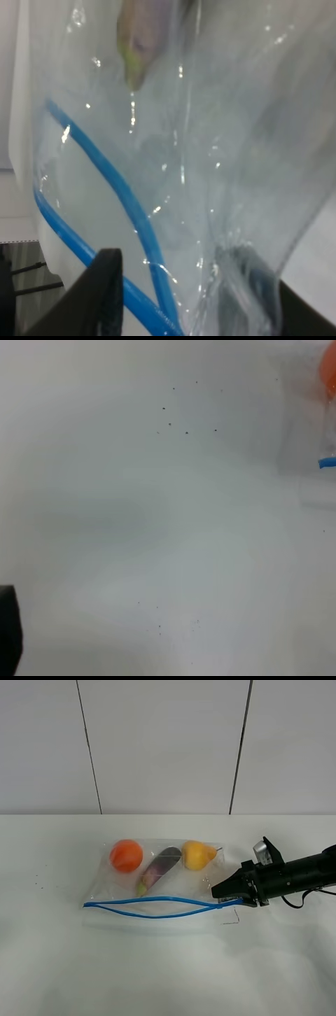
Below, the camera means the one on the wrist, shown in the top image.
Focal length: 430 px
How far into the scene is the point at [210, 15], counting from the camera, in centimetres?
The point at [210, 15] sits about 22.8 cm away.

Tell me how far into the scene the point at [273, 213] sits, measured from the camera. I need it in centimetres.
Its depth is about 19.0 cm.

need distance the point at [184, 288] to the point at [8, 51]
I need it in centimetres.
The distance is about 67.8 cm.

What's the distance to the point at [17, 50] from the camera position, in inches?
That's 28.7 in.

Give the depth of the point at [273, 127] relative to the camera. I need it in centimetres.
I'd say 19.1 cm.

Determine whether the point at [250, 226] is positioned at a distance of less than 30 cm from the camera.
yes

